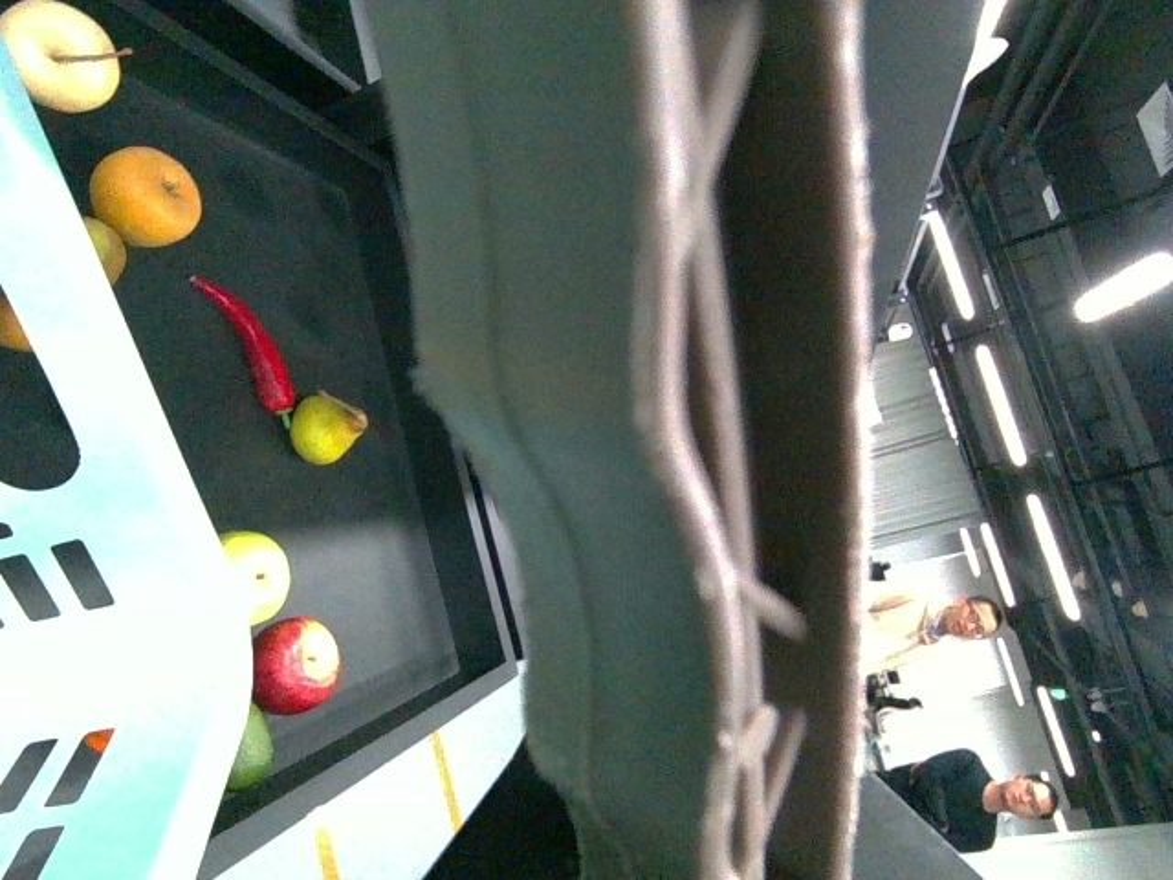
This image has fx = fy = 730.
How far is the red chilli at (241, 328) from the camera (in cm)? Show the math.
Actual size ~ 13.8 cm
Edge pixels: (214, 282), (291, 411)
Size in pixels = sqrt((291 - 214)**2 + (411 - 282)**2) = 150 px
Depth = focal length * actual size / size in pixels = 730 * 13.8 / 150 = 67.2 cm
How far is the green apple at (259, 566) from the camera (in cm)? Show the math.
Actual size ~ 6.9 cm
Edge pixels: (248, 533), (276, 612)
Size in pixels = sqrt((276 - 248)**2 + (612 - 533)**2) = 84 px
Depth = focal length * actual size / size in pixels = 730 * 6.9 / 84 = 60.0 cm
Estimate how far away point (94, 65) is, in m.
0.564
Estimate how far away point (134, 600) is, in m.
0.210
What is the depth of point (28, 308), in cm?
19.0
